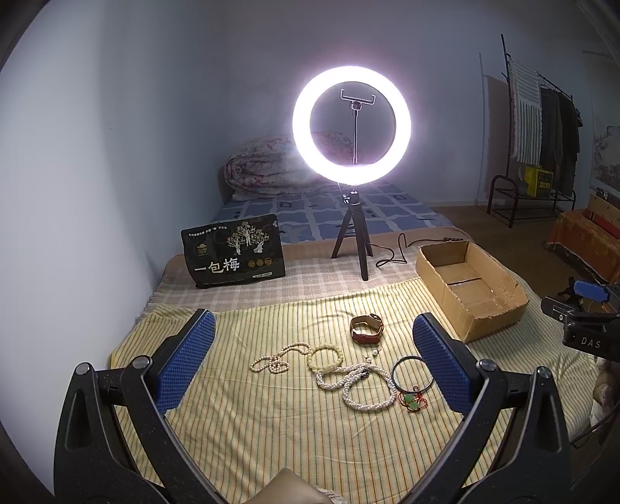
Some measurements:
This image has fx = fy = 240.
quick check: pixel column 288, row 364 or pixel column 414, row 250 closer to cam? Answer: Pixel column 288, row 364.
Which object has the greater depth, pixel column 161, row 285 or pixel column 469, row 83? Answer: Pixel column 469, row 83.
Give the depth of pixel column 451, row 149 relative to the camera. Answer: Around 169.2 cm.
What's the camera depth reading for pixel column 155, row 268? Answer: Around 55.7 cm.
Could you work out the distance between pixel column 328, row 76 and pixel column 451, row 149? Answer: Around 183.8 cm.
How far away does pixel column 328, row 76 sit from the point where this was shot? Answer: Around 37.7 cm.
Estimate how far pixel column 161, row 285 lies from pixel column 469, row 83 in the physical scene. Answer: Around 250.8 cm.
